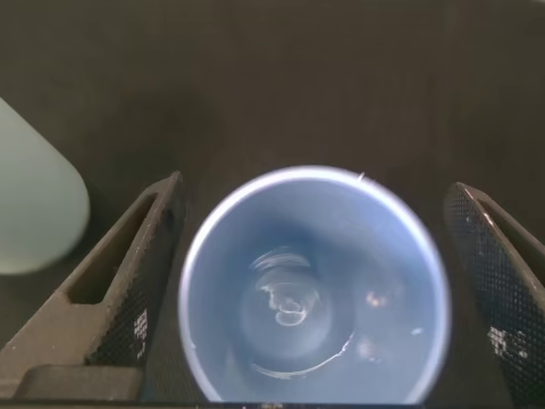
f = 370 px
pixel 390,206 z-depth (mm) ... 115
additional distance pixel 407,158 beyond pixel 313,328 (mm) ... 55
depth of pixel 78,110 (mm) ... 234
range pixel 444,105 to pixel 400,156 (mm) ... 56
